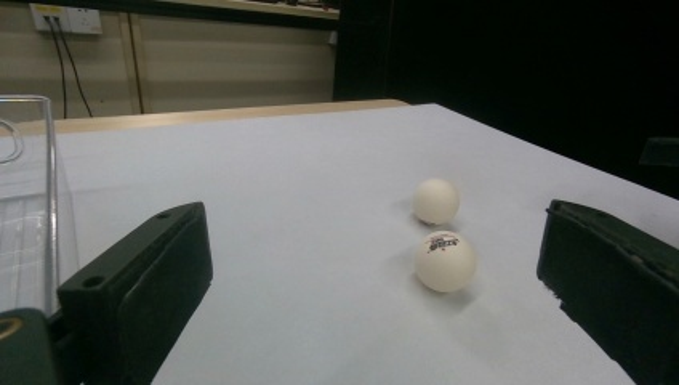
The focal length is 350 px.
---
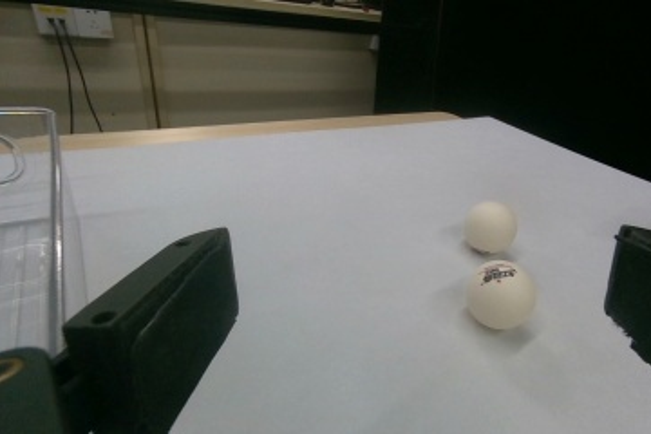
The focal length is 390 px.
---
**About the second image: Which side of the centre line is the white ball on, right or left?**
right

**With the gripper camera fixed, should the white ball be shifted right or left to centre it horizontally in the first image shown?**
left

